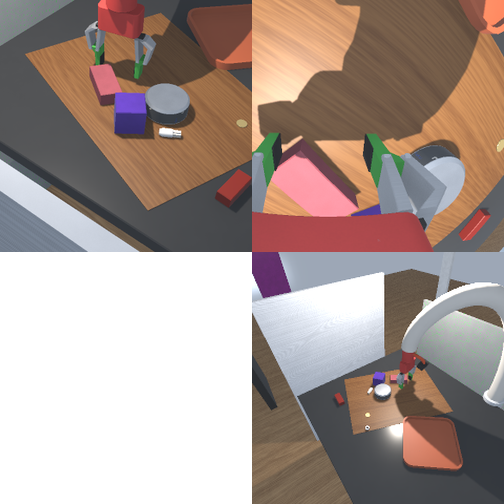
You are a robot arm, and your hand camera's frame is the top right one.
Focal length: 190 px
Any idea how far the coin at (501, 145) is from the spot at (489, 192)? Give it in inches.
3.9 inches.
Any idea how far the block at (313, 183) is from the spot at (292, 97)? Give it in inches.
3.1 inches.
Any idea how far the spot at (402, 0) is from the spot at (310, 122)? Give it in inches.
5.7 inches.
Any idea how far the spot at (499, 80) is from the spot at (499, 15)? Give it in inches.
3.2 inches.
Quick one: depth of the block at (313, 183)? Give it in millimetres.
157 millimetres.
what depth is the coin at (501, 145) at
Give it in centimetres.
25.9 centimetres.
